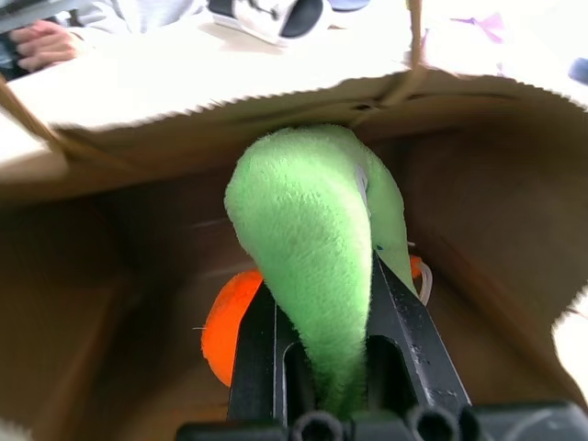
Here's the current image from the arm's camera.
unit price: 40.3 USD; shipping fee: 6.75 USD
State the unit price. The unit price is 40.3 USD.
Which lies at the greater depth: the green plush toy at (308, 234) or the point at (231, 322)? point at (231, 322)
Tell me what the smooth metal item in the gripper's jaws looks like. It's not smooth metal; it's fuzzy green fabric.
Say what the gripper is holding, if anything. A soft, fuzzy green item
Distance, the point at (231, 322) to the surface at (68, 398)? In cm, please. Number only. 7.0
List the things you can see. Fuzzy green item, orange object, brown container, black gripper, a person's hand
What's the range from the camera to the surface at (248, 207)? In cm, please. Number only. 6.4
